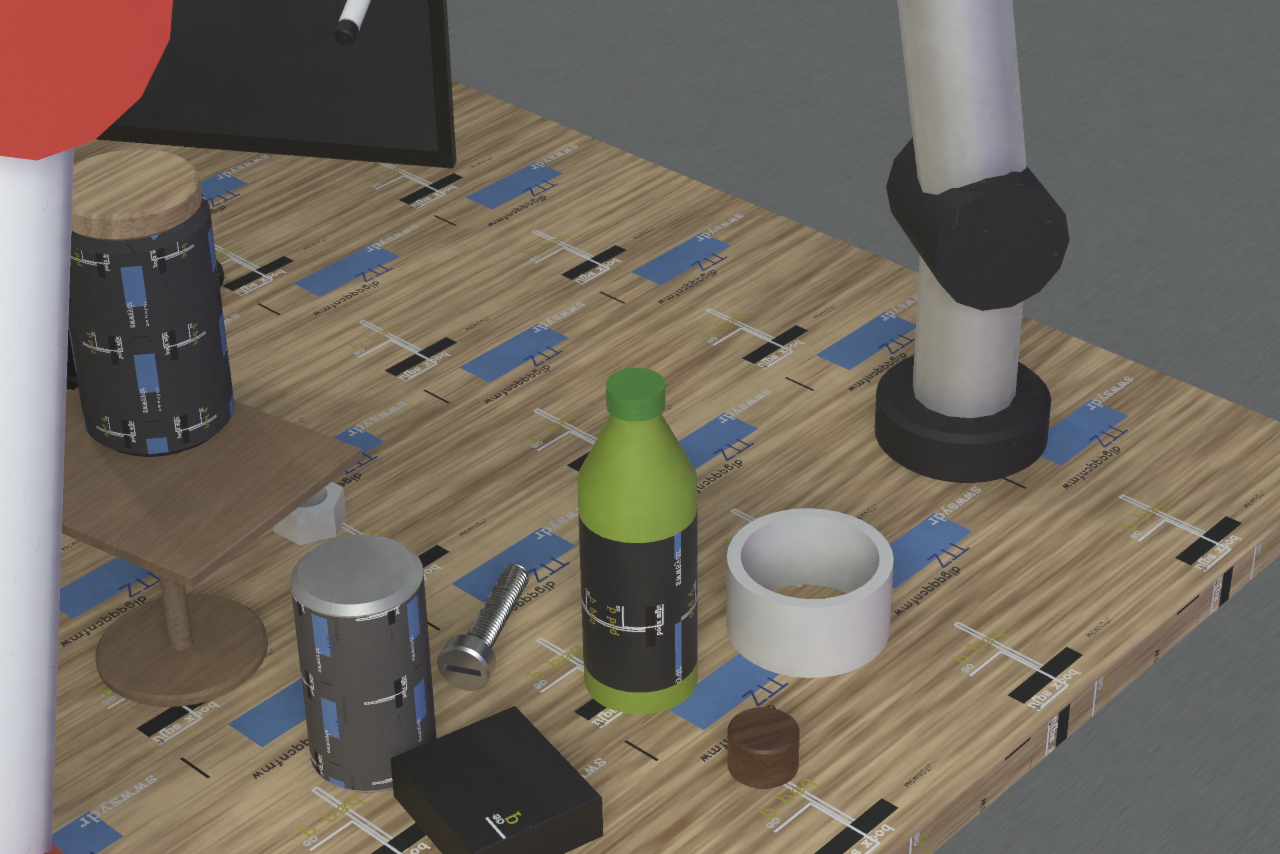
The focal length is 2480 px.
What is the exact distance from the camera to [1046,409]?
150.6cm

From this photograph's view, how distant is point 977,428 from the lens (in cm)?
148.5

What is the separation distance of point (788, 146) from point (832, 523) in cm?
225.6

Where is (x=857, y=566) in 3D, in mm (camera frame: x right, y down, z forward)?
(122, 78, 1394)

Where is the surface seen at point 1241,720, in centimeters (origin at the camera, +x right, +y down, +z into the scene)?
(61.2, 29.9, 252.6)

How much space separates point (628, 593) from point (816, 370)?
369mm

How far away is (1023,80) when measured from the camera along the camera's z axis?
3766 mm

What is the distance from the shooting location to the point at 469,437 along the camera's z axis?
5.079 feet

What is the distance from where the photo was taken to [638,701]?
4.329 feet

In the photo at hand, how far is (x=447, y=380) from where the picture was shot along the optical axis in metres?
1.60

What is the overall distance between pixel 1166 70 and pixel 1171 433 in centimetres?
236.1

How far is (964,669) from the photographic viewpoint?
1.35m

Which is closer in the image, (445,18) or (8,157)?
(8,157)

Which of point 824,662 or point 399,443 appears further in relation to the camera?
point 399,443

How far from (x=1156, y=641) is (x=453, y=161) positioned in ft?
1.70

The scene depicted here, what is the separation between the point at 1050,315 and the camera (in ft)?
10.47

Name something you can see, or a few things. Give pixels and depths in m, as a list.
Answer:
- jar (146, 305): 1.246 m
- cylinder (763, 747): 1.262 m
